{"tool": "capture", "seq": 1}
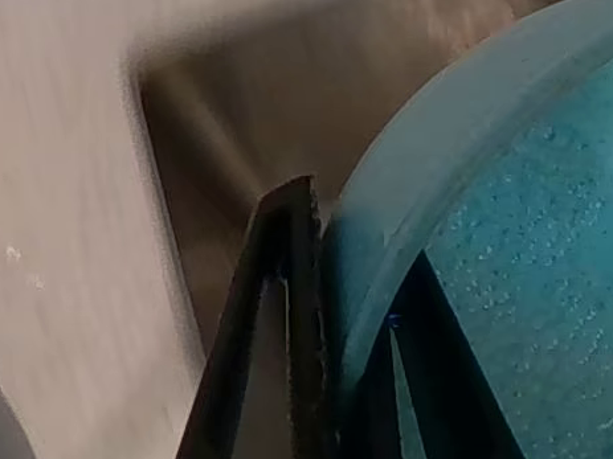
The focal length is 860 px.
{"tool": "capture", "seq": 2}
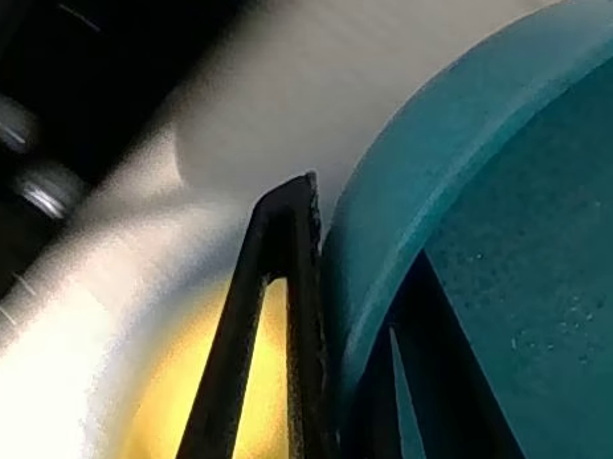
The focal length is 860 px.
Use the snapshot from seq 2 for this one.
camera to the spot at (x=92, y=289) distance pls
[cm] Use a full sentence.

From the lens, the spot at (x=92, y=289) is about 27.5 cm away.

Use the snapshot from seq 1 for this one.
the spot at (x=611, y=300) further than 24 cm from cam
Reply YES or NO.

NO

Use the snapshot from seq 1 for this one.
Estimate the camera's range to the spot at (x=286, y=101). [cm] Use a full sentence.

The camera is separated from the spot at (x=286, y=101) by 30.3 cm.

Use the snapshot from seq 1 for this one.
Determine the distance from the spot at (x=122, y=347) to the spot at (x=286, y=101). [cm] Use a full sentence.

distance from the spot at (x=122, y=347) to the spot at (x=286, y=101) is roughly 10.2 cm

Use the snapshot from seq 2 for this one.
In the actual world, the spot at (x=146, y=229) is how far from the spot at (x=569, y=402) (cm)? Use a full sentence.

The real-world distance between the spot at (x=146, y=229) and the spot at (x=569, y=402) is approximately 16.0 cm.

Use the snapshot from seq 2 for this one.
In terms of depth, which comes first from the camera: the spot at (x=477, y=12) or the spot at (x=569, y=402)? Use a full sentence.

Of the spot at (x=477, y=12) and the spot at (x=569, y=402), the shallower in depth is the spot at (x=569, y=402).

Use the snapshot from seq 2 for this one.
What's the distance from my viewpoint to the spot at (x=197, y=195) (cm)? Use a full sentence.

Relative to the camera, the spot at (x=197, y=195) sits at a depth of 28.0 cm.

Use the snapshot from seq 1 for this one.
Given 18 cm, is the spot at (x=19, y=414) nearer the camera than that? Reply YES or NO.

NO

